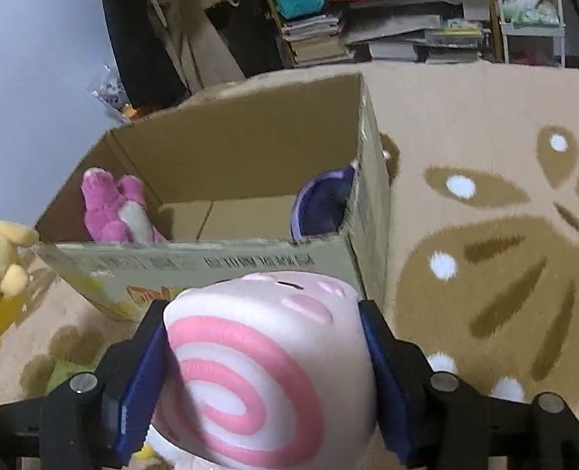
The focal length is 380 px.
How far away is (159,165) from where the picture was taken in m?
0.350

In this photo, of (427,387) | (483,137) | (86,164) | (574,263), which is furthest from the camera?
(483,137)

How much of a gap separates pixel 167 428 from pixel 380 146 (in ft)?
0.740

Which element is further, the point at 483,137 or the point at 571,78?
the point at 571,78

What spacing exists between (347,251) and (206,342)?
0.088 meters

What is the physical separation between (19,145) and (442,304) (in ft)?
4.217

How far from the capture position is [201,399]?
0.094 m

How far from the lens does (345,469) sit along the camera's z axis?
3.30 inches

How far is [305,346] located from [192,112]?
258 mm

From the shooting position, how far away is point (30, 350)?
0.315 metres

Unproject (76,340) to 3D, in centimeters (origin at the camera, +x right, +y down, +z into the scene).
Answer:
(-19.7, 10.2, 31.1)

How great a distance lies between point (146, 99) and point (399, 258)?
44.77 inches

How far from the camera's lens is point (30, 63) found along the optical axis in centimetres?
95.5

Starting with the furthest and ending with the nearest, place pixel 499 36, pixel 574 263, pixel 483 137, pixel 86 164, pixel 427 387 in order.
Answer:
1. pixel 499 36
2. pixel 483 137
3. pixel 86 164
4. pixel 574 263
5. pixel 427 387

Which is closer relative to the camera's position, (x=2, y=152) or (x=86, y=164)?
(x=86, y=164)

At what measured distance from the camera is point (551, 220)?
0.244 metres

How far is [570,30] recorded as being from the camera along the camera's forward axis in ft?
2.956

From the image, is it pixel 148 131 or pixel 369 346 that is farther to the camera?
pixel 148 131

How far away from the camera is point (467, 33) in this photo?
36.29 inches

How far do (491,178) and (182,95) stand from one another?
1127 mm

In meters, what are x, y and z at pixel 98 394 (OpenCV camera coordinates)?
(-0.040, 0.035, 0.069)

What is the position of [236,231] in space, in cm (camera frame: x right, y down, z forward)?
(-4.8, -0.3, 34.1)

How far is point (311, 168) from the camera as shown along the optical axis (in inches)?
12.45
